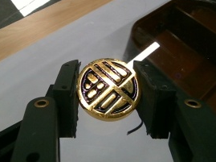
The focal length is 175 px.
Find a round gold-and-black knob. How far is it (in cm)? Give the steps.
Position in the image: (108, 88)
Endpoints: (108, 59), (108, 117)
Apparent span = 117 − 59 = 58 px
Physical span ≈ 3.2 cm
Distance from the camera = focal length × physical span ÷ apparent span = 175 × 3.2 ÷ 58 = 9.7 cm
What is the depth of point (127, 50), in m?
0.306
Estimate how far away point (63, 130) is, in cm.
7.9
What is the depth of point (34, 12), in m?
0.375
